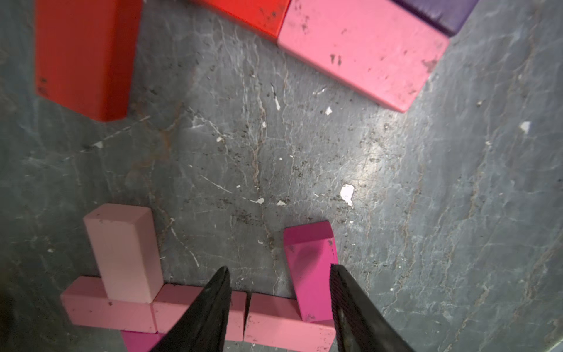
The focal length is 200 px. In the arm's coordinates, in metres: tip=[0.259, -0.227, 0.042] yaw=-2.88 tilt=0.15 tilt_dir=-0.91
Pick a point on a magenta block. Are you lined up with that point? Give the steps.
Magenta block: pixel (307, 261)
Where the gripper would land: (282, 254)
Gap right in the image ≈ 0.013 m
Gap up in the image ≈ -0.005 m
Image right, in the arm's axes = (cos(yaw), sin(yaw)) = (cos(-2.88), sin(-2.88)) = (-0.966, -0.259)
Image up, in the arm's axes = (-sin(yaw), cos(yaw)) = (0.259, -0.966)
Move = gap right · image right + gap up · image up = 0.013 · (-0.966, -0.259) + (-0.005) · (0.259, -0.966) = (-0.014, 0.001) m
New position = tip + move = (0.259, -0.227) + (-0.014, 0.001) = (0.245, -0.226) m
Distance to move = √((-0.014)² + 0.001²) = 0.014 m
Lined up (within 0.02 m)? 0.014 < 0.02, so yes
